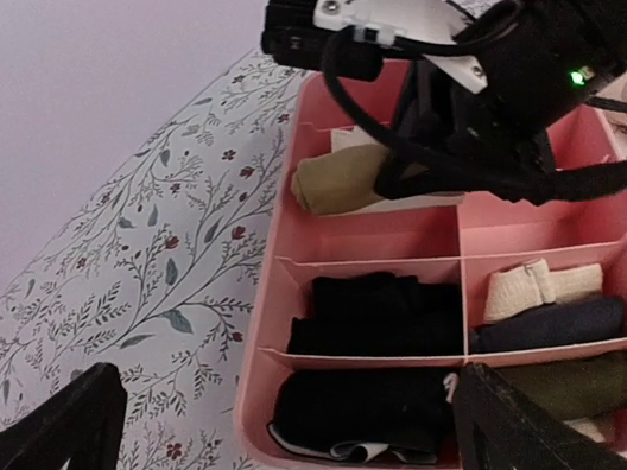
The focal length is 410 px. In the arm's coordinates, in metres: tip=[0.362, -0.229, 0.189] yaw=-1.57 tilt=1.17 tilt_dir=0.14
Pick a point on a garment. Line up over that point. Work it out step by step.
Garment: at (589, 387)
Where the gripper would land: (363, 431)
Gap right in the picture ≈ 0.125 m
Gap up in the picture ≈ -0.002 m
Picture right, in the arm's axes = (cos(yaw), sin(yaw)) = (cos(-1.57), sin(-1.57)) = (0.001, -1.000)
Picture up, in the arm's axes = (-sin(yaw), cos(yaw)) = (1.000, 0.001)
Move = gap right × picture right + gap up × picture up = 0.125 × (0.001, -1.000) + (-0.002) × (1.000, 0.001) = (-0.002, -0.125) m
Goal = tip + move = (0.362, -0.229) + (-0.002, -0.125) = (0.360, -0.354) m
Distance to move = √((-0.002)² + (-0.125)²) = 0.125 m
Lined up to begin with (within 0.02 m)? 0.125 ≥ 0.02, so no
